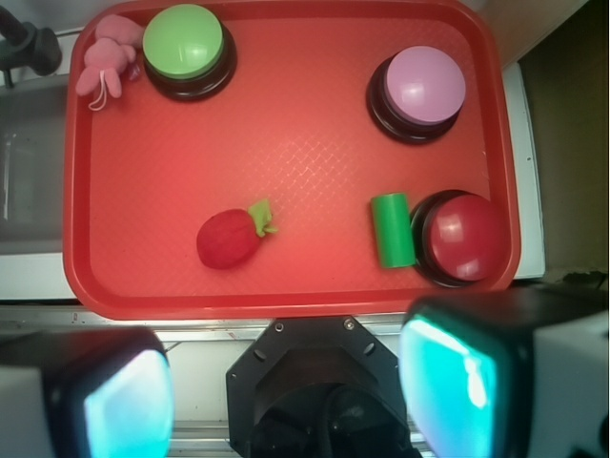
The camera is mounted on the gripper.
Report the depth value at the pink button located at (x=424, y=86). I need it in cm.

I'd say 26.7 cm.

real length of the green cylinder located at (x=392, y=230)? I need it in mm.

63 mm end to end.

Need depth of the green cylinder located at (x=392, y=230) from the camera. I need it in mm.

Estimated at 264 mm.

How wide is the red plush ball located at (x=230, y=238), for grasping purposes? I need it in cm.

Best guess: 5.3 cm.

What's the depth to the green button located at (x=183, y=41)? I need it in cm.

Roughly 26.2 cm.

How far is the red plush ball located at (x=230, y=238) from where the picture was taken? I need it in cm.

Roughly 25.7 cm from the viewpoint.

